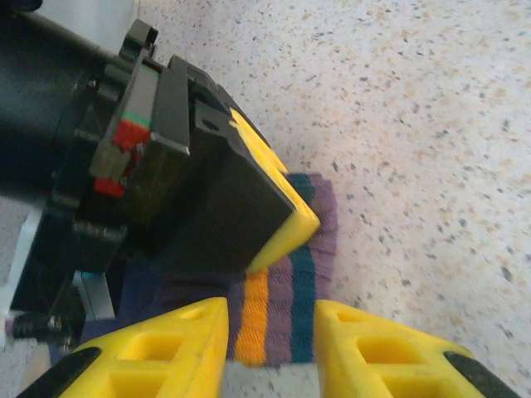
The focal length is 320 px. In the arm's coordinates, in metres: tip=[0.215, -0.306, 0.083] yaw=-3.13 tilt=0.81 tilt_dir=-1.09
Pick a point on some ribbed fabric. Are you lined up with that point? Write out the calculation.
Ribbed fabric: pixel (271, 302)
Going straight down, the gripper lands at: (335, 300)
Error right in the picture ≈ -0.019 m
Error up in the picture ≈ 0.000 m
Picture right, in the arm's axes = (cos(yaw), sin(yaw)) = (cos(-3.13), sin(-3.13)) = (-1.000, -0.012)
Picture up, in the arm's axes = (-sin(yaw), cos(yaw)) = (0.012, -1.000)
Move = error right × picture right + error up × picture up = -0.019 × (-1.000, -0.012) + 0.000 × (0.012, -1.000) = (0.019, 0.000) m
Target = tip + move = (0.215, -0.306) + (0.019, 0.000) = (0.234, -0.306) m
Length of the move = √(0.019² + 0.000²) = 0.019 m
Lined up (within 0.02 m)? 0.019 < 0.02, so yes
